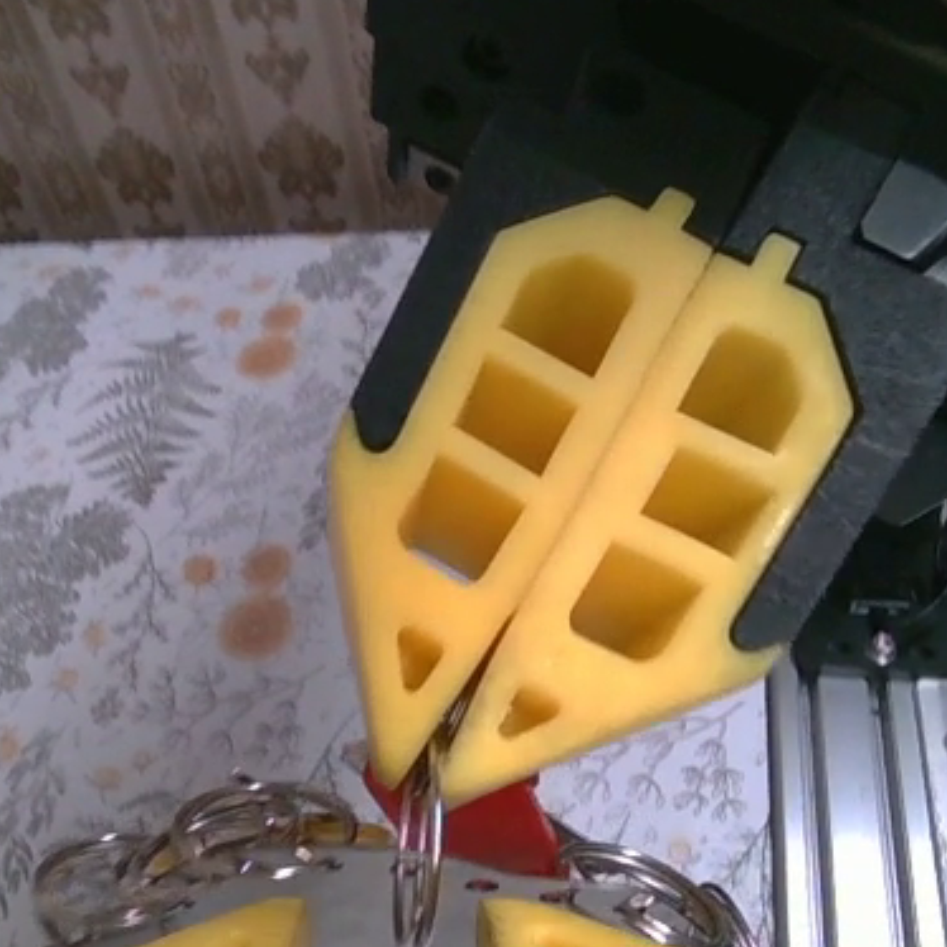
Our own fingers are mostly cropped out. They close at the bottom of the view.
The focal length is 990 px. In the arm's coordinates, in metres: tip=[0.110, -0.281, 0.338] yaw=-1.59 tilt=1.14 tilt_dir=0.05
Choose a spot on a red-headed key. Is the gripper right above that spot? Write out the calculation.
Red-headed key: at (492, 826)
Spot straight below the gripper: below the picture
Error right in the picture ≈ 0.010 m
Error up in the picture ≈ 0.018 m
Picture right, in the arm's axes = (cos(yaw), sin(yaw)) = (cos(-1.59), sin(-1.59)) = (-0.019, -1.000)
Picture up, in the arm's axes = (-sin(yaw), cos(yaw)) = (1.000, -0.019)
Move = error right · picture right + error up · picture up = 0.010 · (-0.019, -1.000) + 0.018 · (1.000, -0.019) = (0.018, -0.010) m
Goal = tip + move = (0.110, -0.281) + (0.018, -0.010) = (0.128, -0.291) m
Distance to move = √(0.018² + (-0.010)²) = 0.021 m
Lined up (within 0.02 m)? 0.021 ≥ 0.02, so no
